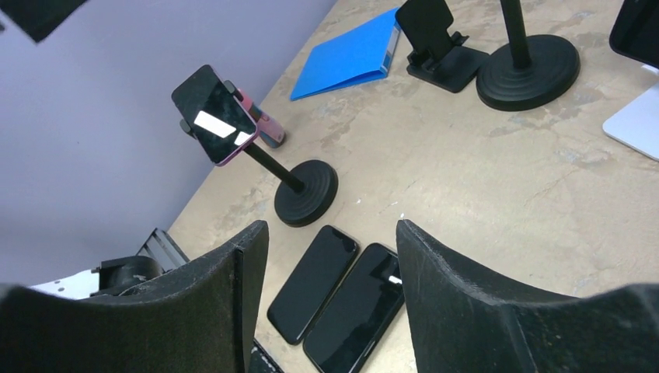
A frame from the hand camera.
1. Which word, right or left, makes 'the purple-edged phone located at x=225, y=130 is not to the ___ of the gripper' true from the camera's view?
Right
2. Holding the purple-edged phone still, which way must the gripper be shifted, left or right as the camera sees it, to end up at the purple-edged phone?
Left
